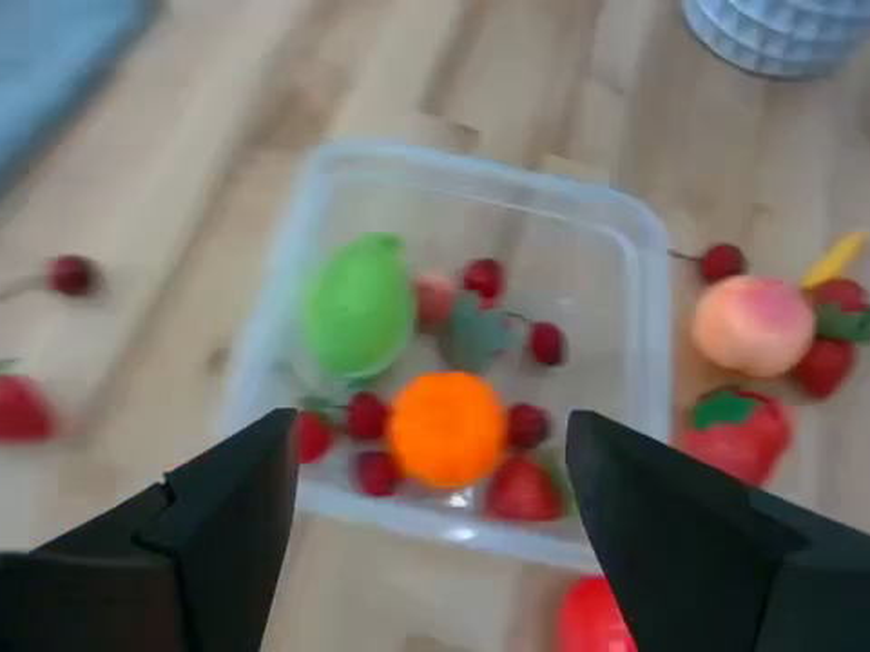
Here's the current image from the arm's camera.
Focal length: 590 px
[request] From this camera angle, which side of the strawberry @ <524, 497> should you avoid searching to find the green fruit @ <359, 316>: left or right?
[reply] Right
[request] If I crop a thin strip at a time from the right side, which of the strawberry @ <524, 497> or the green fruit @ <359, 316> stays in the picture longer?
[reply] The green fruit
